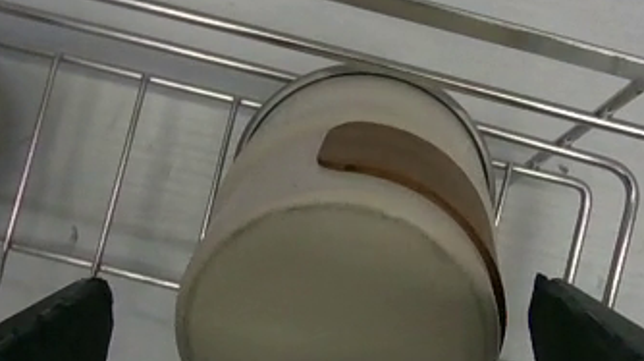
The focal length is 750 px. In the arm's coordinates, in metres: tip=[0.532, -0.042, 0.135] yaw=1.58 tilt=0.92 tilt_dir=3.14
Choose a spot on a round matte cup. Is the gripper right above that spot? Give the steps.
Round matte cup: pixel (340, 304)
Going straight down, the gripper lands at: (313, 333)
Offset right in the image: about 0.005 m
Offset up in the image: about 0.006 m
Image right, in the arm's axes = (cos(yaw), sin(yaw)) = (cos(1.58), sin(1.58)) = (-0.009, 1.000)
Image up, in the arm's axes = (-sin(yaw), cos(yaw)) = (-1.000, -0.009)
Move = offset right * image right + offset up * image up = 0.005 * (-0.009, 1.000) + 0.006 * (-1.000, -0.009) = (-0.006, 0.005) m
Target = tip + move = (0.532, -0.042) + (-0.006, 0.005) = (0.526, -0.037) m
Distance to move = sqrt((-0.006)^2 + 0.005^2) = 0.008 m
Lined up (within 0.02 m)? 0.008 < 0.02, so yes
